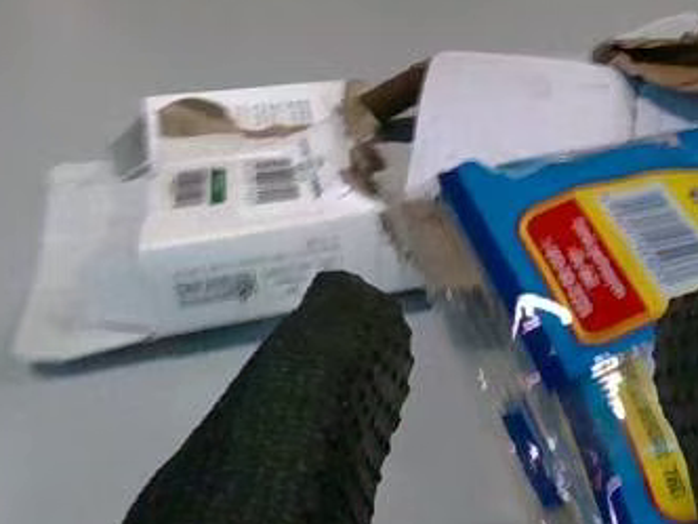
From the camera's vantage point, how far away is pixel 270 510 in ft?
0.210

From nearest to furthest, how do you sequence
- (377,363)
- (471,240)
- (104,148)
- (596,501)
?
(377,363)
(596,501)
(471,240)
(104,148)

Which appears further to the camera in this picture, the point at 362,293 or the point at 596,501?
the point at 596,501

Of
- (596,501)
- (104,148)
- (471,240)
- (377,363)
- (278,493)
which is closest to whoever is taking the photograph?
(278,493)

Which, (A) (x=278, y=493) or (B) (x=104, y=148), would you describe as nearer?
(A) (x=278, y=493)

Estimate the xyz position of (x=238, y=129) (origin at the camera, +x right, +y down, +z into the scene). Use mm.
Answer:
(-32, -40, 263)

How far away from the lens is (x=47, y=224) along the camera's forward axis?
25.4cm

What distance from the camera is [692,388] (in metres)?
0.090

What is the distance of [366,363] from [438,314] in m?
0.127

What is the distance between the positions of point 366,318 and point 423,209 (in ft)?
0.350

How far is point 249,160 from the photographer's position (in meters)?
0.238

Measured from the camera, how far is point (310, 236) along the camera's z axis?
0.672ft

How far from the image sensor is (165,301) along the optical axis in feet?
0.666

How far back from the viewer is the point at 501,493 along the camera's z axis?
0.540 feet

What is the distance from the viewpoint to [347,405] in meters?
0.075

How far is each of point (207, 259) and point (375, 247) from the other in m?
0.039

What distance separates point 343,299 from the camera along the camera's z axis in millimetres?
95

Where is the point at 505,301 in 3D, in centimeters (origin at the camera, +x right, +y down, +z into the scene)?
(3.0, 0.8, 16.4)

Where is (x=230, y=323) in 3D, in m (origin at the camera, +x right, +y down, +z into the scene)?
(-0.027, 0.014, 0.206)

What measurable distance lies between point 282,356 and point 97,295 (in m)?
0.142

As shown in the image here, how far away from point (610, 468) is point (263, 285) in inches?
3.77

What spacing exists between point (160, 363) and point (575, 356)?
9.9 centimetres

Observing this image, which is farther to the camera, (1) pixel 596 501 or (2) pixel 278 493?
(1) pixel 596 501
